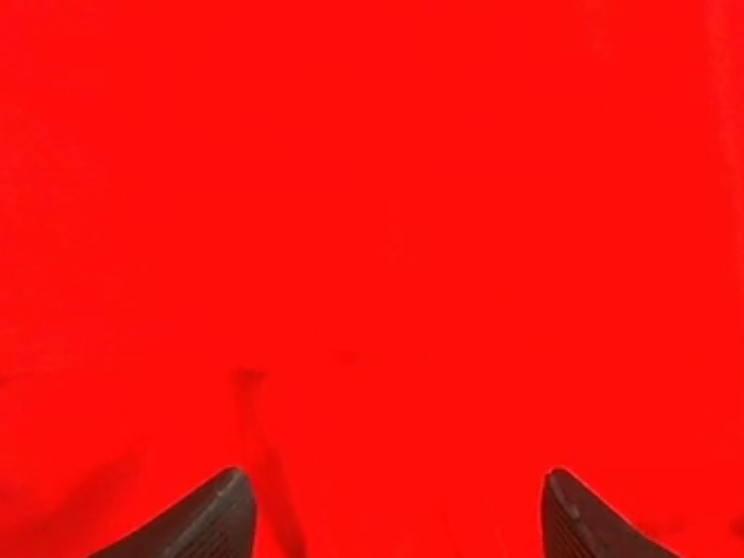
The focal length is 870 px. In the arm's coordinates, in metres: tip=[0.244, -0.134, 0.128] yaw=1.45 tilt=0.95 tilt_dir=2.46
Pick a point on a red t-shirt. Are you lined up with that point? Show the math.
Red t-shirt: at (390, 178)
Where the gripper would land if lowered vertically: (162, 414)
Gap right in the image ≈ 0.075 m
Gap up in the image ≈ 0.068 m
Image right, in the arm's axes = (cos(yaw), sin(yaw)) = (cos(1.45), sin(1.45)) = (0.121, 0.993)
Image up, in the arm's axes = (-sin(yaw), cos(yaw)) = (-0.993, 0.121)
Move = gap right × image right + gap up × image up = 0.075 × (0.121, 0.993) + 0.068 × (-0.993, 0.121) = (-0.058, 0.083) m
Target = tip + move = (0.244, -0.134) + (-0.058, 0.083) = (0.186, -0.051) m
Length of the move = √((-0.058)² + 0.083²) = 0.101 m
Lined up (within 0.02 m)? 0.101 ≥ 0.02, so no
